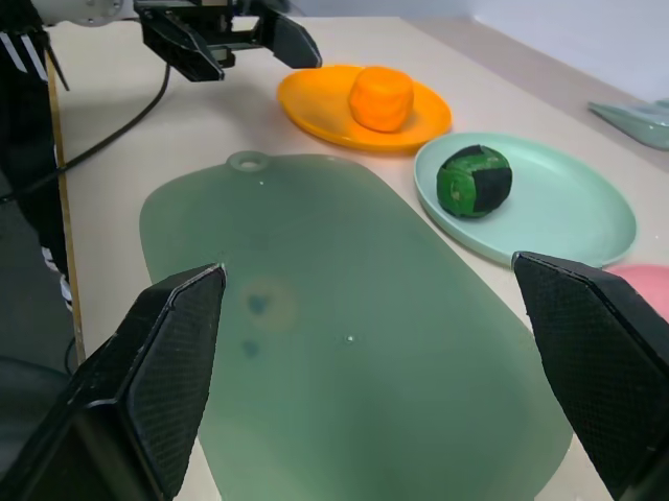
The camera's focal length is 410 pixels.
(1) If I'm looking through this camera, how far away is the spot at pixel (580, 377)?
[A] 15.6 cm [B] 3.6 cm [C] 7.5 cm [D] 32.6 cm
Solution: C
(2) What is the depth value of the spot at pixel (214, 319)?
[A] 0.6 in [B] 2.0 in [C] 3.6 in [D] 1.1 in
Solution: C
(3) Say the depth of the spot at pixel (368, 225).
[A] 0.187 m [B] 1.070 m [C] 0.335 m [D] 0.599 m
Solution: C
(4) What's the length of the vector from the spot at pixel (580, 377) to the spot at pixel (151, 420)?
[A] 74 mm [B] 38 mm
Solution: A
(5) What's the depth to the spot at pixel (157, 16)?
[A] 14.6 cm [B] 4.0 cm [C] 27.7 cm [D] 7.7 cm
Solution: C
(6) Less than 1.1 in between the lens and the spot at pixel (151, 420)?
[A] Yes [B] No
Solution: B
